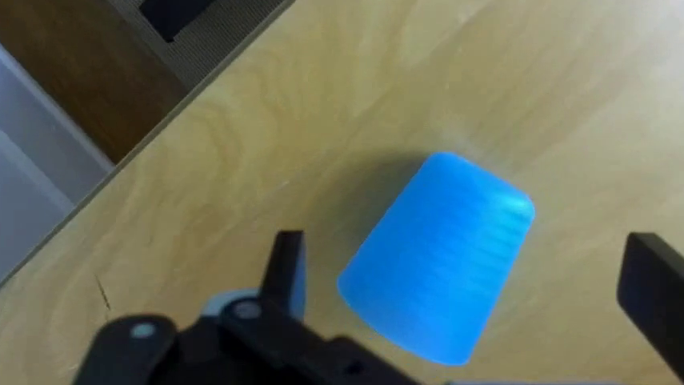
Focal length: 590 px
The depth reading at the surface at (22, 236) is 0.92 m.
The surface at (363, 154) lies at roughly 0.32 m from the camera.
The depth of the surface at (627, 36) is 0.29 m.
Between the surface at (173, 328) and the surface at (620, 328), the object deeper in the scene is the surface at (620, 328).
